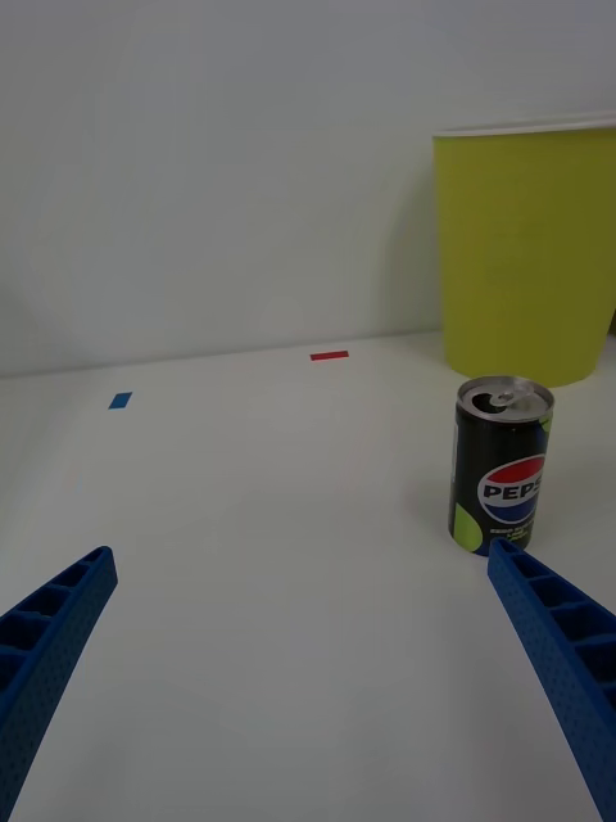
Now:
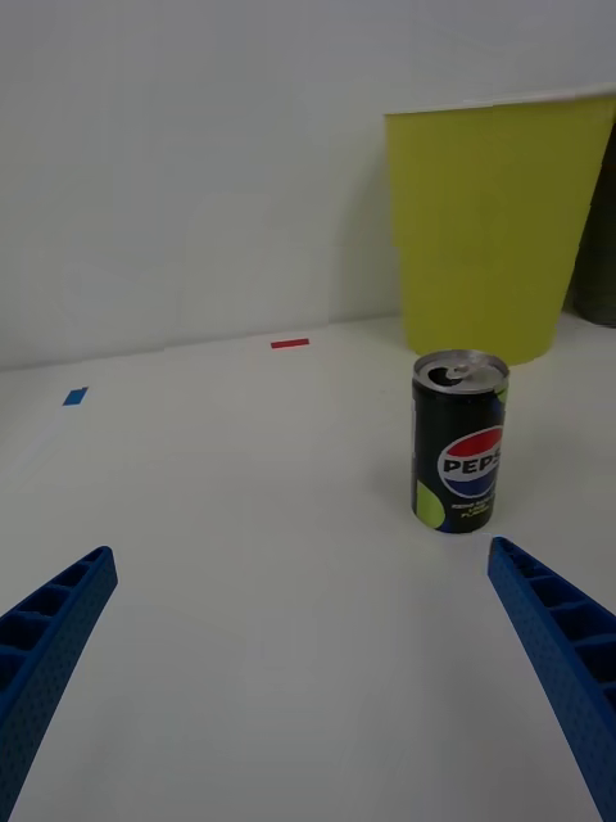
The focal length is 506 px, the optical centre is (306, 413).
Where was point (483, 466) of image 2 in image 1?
[523, 493]
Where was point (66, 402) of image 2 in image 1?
[111, 406]
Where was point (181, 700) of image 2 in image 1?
[219, 707]
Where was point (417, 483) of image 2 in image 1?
[456, 506]
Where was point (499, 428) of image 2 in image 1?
[542, 456]
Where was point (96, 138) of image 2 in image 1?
[152, 153]
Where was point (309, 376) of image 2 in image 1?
[348, 390]
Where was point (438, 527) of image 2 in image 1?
[475, 550]
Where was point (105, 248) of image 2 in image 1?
[155, 258]
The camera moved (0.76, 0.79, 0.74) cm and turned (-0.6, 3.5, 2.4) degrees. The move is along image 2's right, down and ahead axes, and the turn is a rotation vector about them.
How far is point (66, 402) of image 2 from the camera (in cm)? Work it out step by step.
Same point in image 1: (111, 406)
Lens distortion: small
Corrected for the turn = (111, 406) rotated by (0.6, -3.5, -2.4) degrees = (74, 409)
Disparity in x = 74 - 66 = 8 px, too small to triangulate
Depth: about 54.1 cm
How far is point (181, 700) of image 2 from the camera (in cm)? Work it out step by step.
Same point in image 1: (219, 707)
Lens distortion: small
Corrected for the turn = (219, 707) rotated by (0.6, -3.5, -2.4) degrees = (200, 707)
Disparity in x = 200 - 181 = 19 px
Pixels from centre = 200 - 306 = -106 px
Depth = (focal length * move right - pixels from centre * move ahead) / disparity = (506 * 0.76 - (-106) * 0.74) / 19 = (384.56 - (-78.44)) / 19 = 463 / 19 = 24.4 cm
